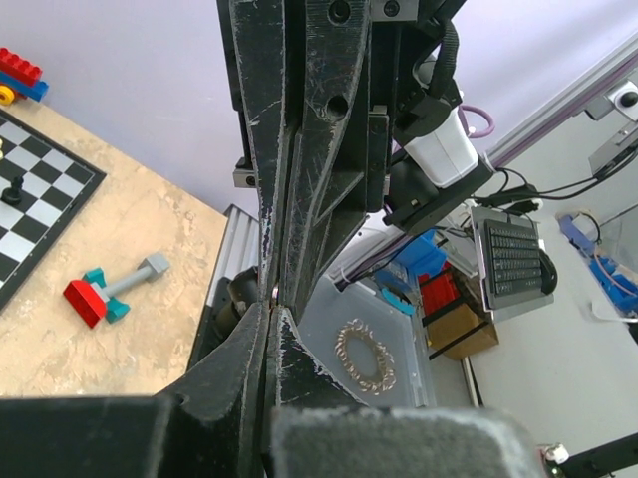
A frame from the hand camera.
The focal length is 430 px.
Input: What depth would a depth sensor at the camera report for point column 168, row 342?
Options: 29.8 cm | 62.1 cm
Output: 62.1 cm
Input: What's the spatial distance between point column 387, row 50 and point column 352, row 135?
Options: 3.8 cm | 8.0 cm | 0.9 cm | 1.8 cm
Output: 3.8 cm
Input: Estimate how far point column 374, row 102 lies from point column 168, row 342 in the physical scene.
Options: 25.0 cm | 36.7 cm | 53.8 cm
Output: 53.8 cm
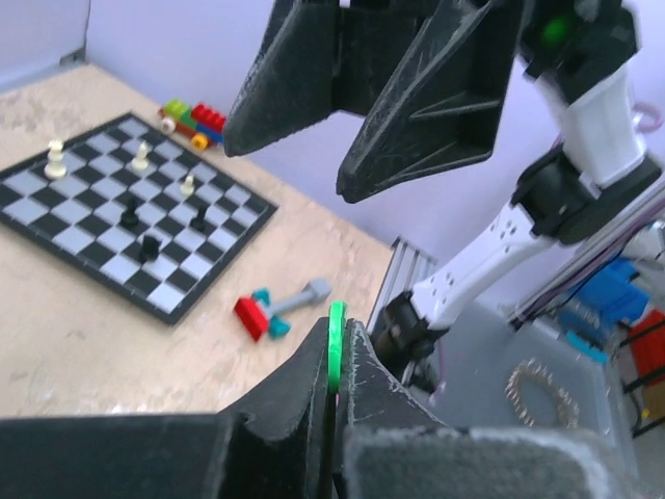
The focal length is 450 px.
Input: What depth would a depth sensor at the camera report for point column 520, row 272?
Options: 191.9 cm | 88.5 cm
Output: 88.5 cm
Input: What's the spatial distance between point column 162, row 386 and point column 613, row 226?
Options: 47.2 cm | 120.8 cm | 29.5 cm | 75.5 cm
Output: 75.5 cm
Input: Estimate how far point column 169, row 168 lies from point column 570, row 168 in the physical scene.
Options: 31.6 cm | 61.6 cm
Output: 61.6 cm
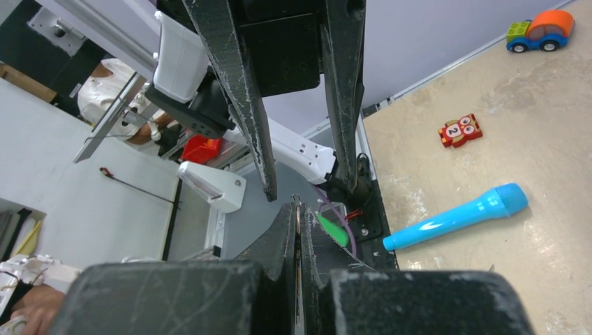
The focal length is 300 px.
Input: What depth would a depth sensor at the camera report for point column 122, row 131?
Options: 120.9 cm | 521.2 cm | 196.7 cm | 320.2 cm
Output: 120.9 cm
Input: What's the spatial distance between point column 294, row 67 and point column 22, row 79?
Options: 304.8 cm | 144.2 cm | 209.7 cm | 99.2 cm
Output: 304.8 cm
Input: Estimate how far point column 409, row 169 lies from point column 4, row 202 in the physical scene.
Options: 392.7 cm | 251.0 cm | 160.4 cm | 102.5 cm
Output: 251.0 cm
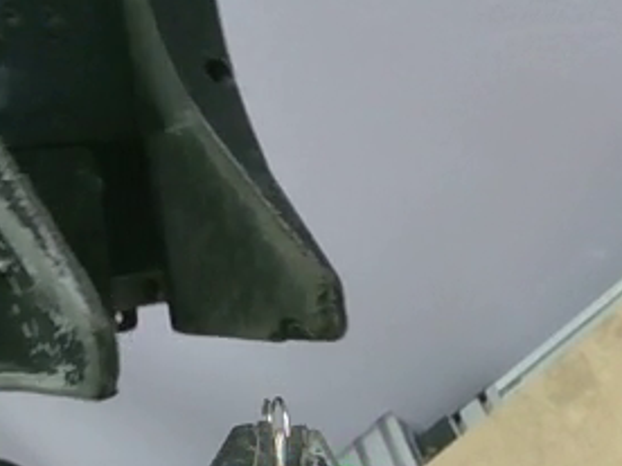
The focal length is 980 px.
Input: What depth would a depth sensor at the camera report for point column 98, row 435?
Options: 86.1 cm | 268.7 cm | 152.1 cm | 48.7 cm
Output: 86.1 cm
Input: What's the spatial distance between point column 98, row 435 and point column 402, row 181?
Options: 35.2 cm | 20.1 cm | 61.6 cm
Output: 35.2 cm
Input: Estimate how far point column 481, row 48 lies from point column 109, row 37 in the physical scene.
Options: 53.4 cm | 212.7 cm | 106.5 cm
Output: 53.4 cm
